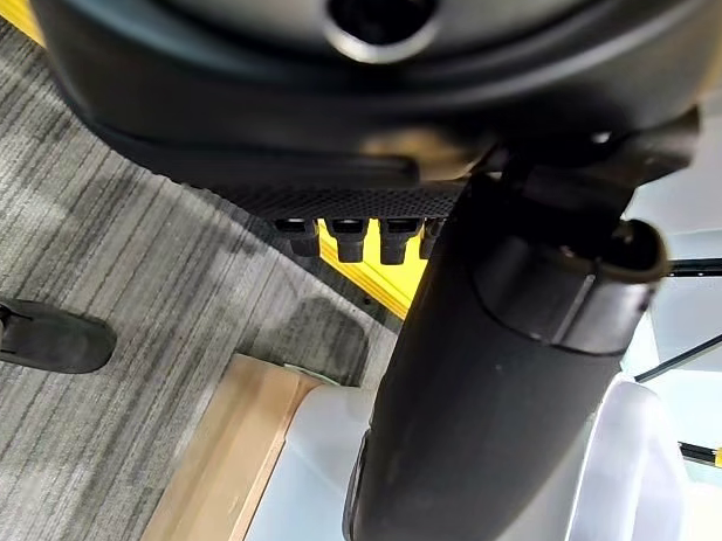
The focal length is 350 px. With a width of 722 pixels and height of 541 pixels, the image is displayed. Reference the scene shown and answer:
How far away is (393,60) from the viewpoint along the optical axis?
0.04m

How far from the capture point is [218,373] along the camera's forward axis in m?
0.52

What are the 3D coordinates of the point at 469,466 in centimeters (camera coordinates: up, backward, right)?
(-3.6, -6.3, 2.0)

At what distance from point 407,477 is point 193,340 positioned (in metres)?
0.50

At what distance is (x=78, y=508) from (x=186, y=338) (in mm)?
228

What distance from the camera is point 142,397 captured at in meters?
0.47

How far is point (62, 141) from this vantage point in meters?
0.43

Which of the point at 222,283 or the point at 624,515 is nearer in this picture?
the point at 624,515

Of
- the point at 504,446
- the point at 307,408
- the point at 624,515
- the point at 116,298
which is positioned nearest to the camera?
the point at 504,446

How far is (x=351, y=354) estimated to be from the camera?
2.206 ft

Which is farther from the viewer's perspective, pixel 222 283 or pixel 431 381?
pixel 222 283

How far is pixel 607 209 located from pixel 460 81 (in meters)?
0.03

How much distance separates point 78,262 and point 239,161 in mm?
487

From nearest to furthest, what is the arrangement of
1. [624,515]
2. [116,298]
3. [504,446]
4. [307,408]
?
1. [504,446]
2. [624,515]
3. [307,408]
4. [116,298]

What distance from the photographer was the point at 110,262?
0.45 metres

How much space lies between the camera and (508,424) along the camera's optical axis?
5.9cm

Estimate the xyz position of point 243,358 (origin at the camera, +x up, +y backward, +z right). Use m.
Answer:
(-0.121, -0.489, -0.160)

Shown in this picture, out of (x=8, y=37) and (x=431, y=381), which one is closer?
(x=431, y=381)

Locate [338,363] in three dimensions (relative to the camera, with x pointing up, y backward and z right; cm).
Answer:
(-17.5, -65.2, -4.1)

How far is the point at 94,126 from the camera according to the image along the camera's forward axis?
5.8 cm

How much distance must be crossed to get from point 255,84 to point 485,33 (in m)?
0.03

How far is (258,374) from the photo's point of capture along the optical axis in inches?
17.51
